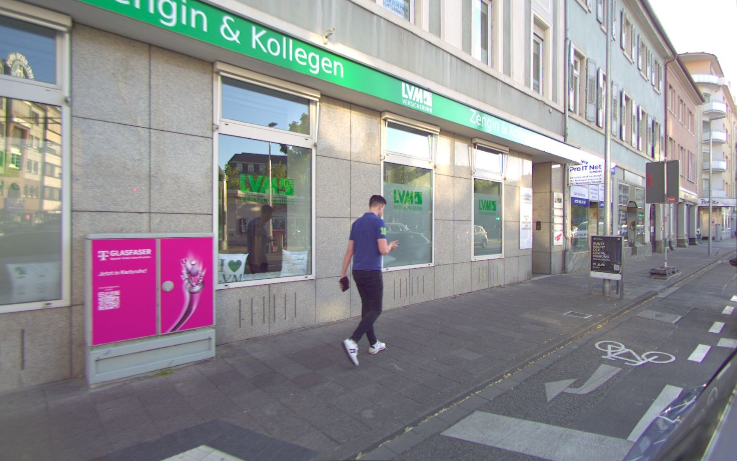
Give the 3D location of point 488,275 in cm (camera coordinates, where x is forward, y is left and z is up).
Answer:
(871, -286, -109)

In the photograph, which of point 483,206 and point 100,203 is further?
point 483,206

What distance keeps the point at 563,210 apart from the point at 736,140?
190ft

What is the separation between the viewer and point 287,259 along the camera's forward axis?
17.6 ft

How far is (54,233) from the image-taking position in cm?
355

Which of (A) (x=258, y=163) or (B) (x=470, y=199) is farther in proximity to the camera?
(A) (x=258, y=163)

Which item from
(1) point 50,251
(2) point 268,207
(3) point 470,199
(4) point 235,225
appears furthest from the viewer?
(4) point 235,225

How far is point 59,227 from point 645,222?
22831 millimetres

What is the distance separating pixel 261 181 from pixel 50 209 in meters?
2.17

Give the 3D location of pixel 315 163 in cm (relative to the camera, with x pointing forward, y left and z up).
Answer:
(552, 70, 88)

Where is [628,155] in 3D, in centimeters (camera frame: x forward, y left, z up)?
(1641, -1139, 294)

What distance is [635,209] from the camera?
18.2 meters

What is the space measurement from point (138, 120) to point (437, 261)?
5427mm

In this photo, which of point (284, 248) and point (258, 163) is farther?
point (258, 163)

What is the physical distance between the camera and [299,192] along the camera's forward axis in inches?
230

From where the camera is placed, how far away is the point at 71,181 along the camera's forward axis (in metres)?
3.63

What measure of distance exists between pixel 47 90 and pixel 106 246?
58.5 inches

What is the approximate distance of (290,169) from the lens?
6027 millimetres

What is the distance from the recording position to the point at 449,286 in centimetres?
769

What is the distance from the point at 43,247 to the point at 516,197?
9.15 metres

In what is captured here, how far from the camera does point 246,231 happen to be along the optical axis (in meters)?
13.8

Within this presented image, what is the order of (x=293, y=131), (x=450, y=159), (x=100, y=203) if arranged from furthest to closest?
(x=450, y=159) > (x=293, y=131) > (x=100, y=203)

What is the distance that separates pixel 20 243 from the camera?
11.1 feet
